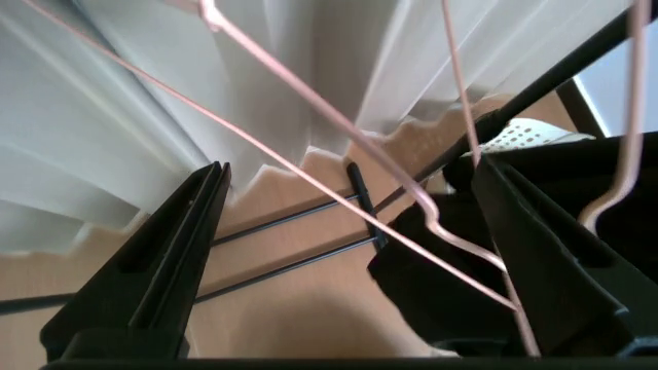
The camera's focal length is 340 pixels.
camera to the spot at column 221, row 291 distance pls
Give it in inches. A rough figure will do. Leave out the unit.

44

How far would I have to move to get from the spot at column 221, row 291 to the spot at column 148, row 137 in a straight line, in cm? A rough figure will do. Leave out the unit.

60

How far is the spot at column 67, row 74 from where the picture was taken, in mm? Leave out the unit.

485

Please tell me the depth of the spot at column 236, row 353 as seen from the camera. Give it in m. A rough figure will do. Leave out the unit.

1.06

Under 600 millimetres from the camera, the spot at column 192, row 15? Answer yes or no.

Yes

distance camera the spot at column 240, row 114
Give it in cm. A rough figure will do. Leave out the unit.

77

